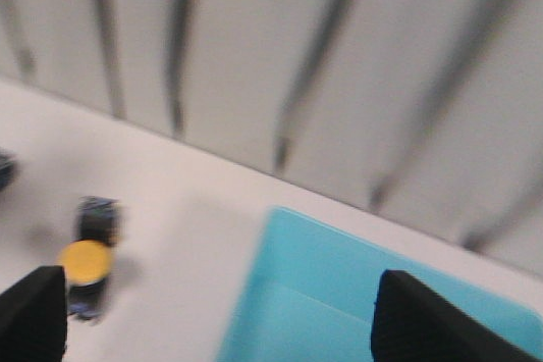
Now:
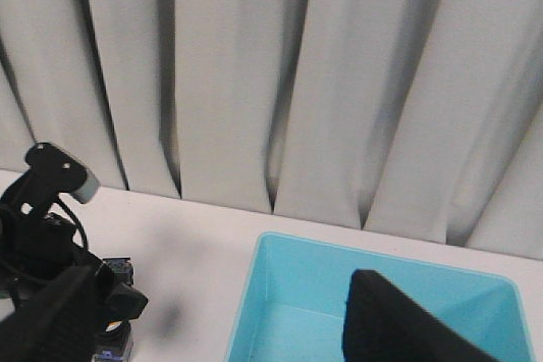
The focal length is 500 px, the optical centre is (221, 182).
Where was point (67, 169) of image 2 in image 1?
moved
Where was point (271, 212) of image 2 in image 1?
[279, 176]
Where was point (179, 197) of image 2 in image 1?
[178, 138]
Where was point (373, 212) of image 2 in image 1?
[389, 198]
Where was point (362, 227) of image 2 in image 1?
[373, 211]
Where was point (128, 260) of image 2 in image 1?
[114, 200]
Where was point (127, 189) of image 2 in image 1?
[120, 117]
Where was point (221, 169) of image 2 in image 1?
[234, 116]
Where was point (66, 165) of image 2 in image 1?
moved
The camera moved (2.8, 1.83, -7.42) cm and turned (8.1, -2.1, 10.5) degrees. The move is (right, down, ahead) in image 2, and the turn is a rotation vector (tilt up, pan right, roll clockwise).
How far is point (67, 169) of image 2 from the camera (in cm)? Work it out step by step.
Match in image 1: it moved, so can't triangulate
Depth ≈ 39.8 cm
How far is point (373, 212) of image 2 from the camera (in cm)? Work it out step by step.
Match in image 1: (389, 198)
Lens distortion: small
Without the rotation = (389, 198) rotated by (-8.1, 2.1, -10.5) degrees = (418, 236)
Disparity in x = 418 - 373 = 45 px
Pixels from centre = 418 - 221 = 197 px
Depth = (focal length · move right - pixels from centre · move ahead) / disparity = (500 · 2.8 - 197 · (-7.42)) / 45 = (1400 - (-1461.74)) / 45 = 2861.74 / 45 = 63.6 cm
